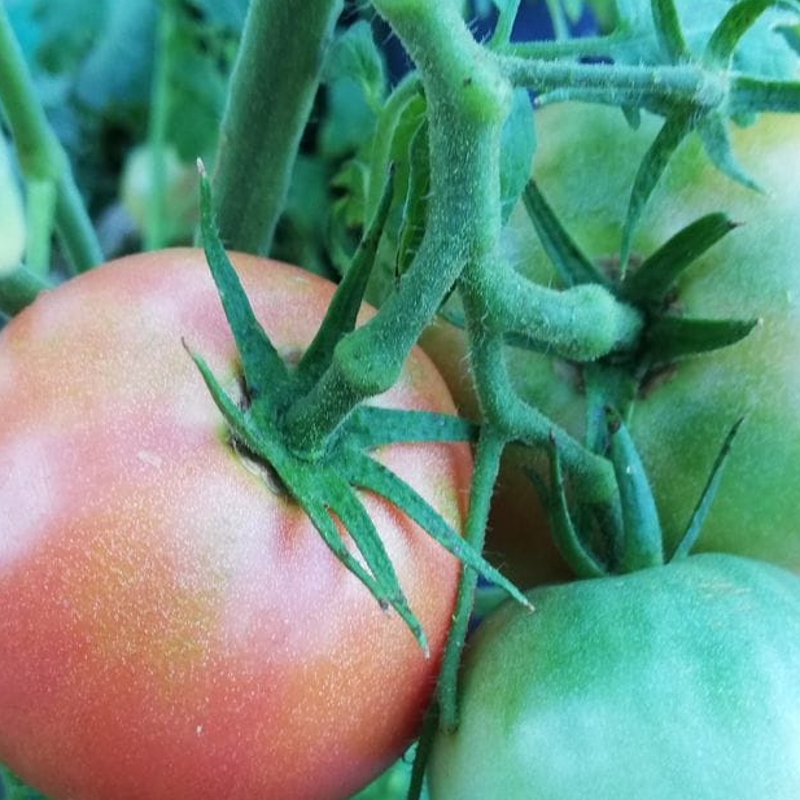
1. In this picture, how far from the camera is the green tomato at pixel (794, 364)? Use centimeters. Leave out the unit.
25.2
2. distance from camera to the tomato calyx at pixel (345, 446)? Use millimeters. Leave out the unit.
216
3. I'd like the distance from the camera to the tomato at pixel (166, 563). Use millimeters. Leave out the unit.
209
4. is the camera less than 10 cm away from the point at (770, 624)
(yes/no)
no
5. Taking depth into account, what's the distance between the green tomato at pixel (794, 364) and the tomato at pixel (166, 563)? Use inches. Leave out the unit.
4.0
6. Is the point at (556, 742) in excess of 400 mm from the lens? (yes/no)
no
